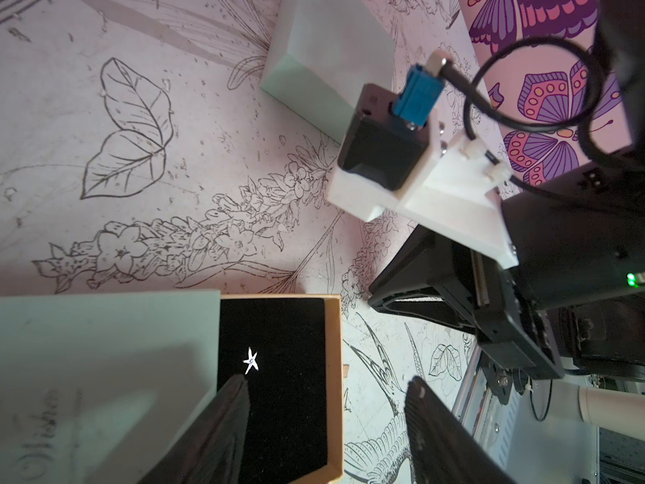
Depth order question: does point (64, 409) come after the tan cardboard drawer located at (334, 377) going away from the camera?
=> no
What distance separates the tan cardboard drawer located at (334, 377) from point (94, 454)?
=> roughly 4.0in
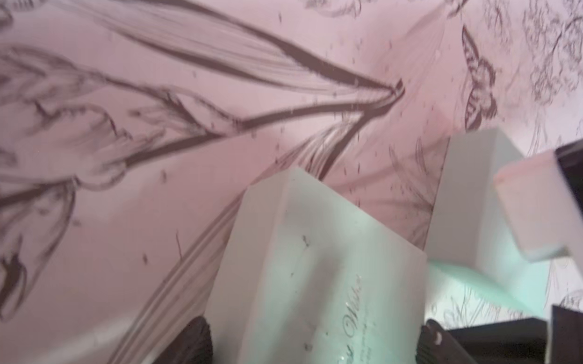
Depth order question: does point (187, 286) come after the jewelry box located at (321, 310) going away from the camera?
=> yes
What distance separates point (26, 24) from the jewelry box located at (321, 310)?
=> roughly 5.5in
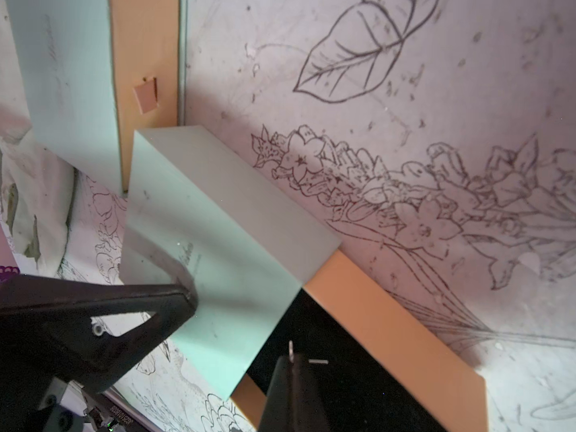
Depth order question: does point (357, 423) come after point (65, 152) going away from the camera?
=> no
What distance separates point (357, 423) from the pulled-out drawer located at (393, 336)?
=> roughly 1.8in
